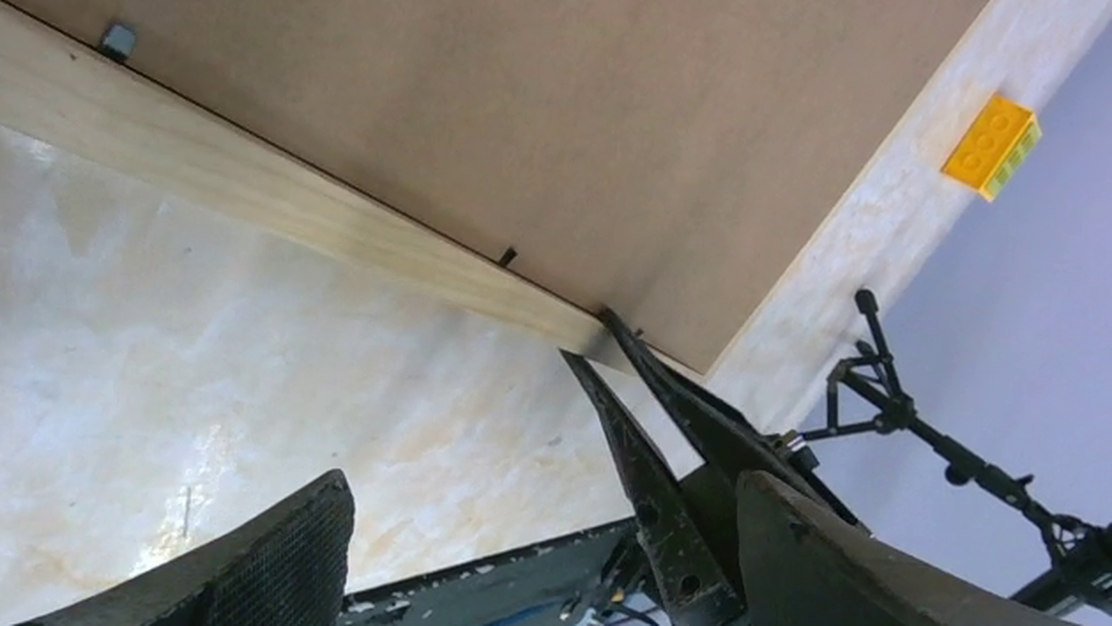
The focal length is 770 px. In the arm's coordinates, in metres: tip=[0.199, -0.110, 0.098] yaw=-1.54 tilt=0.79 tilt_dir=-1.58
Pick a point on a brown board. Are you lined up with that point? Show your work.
Brown board: pixel (623, 121)
Where the gripper would land if lowered vertically: (292, 272)
Gap right in the picture ~ 0.120 m
Gap up in the picture ~ -0.009 m (as if seen from straight overhead; perspective puts the point's pixel above the landing spot)
Picture right, in the arm's axes = (cos(yaw), sin(yaw)) = (cos(-1.54), sin(-1.54)) = (0.031, -1.000)
Picture up, in the arm's axes = (-sin(yaw), cos(yaw)) = (1.000, 0.031)
Move = gap right * picture right + gap up * picture up = 0.120 * (0.031, -1.000) + (-0.009) * (1.000, 0.031) = (-0.005, -0.120) m
Target = tip + move = (0.199, -0.110) + (-0.005, -0.120) = (0.194, -0.230) m
Distance to move = sqrt((-0.005)**2 + (-0.120)**2) = 0.120 m
Lined up (within 0.02 m)? 0.120 >= 0.02, so no
